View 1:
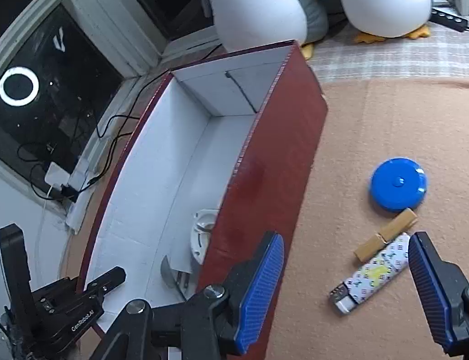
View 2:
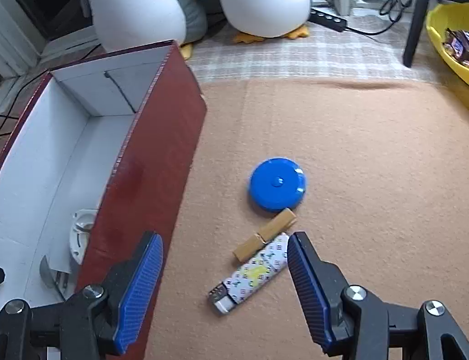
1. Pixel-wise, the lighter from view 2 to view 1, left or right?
right
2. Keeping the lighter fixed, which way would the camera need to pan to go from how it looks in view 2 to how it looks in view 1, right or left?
left
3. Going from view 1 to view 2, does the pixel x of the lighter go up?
no
